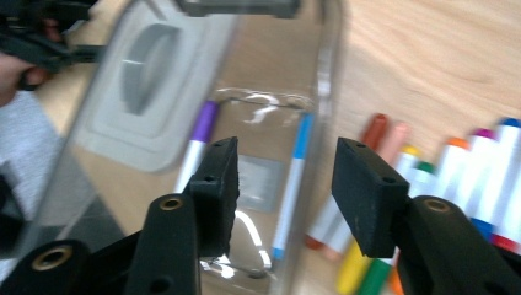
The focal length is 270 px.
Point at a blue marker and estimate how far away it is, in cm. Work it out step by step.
Position in the image: (306, 123)
Edge pixels: (276, 258), (309, 113)
Size in the image = √((309 - 276)² + (258 - 113)²) = 149 px
Actual size ≈ 13.8 cm
Distance = focal length · actual size / size in the image = 270 · 13.8 / 149 = 25.0 cm
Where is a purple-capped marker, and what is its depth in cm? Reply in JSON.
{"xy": [202, 134], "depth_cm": 27.9}
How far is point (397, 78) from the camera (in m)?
0.260
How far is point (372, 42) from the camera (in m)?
0.277
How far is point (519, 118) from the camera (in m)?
0.224
